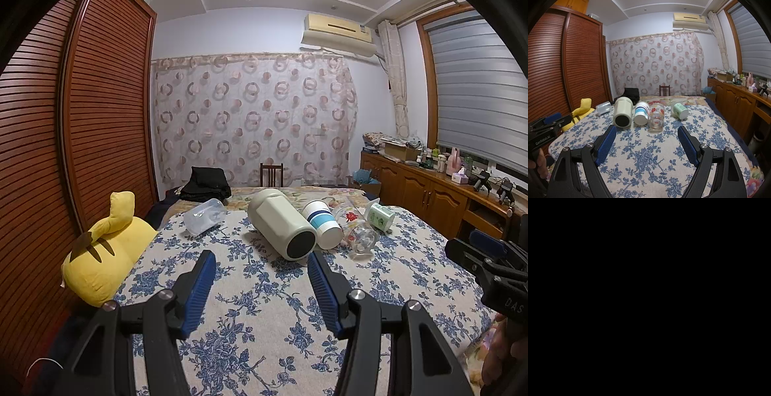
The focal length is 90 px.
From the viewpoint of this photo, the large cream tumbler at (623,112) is 32.6 cm away.
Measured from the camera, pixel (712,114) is 35.6 cm away.
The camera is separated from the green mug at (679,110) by 35.2 cm.
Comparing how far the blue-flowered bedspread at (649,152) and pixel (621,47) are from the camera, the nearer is the blue-flowered bedspread at (649,152).
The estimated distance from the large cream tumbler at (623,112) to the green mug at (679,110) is 21.6 cm.
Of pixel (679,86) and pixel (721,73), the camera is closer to pixel (721,73).
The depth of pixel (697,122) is 32.6 cm.
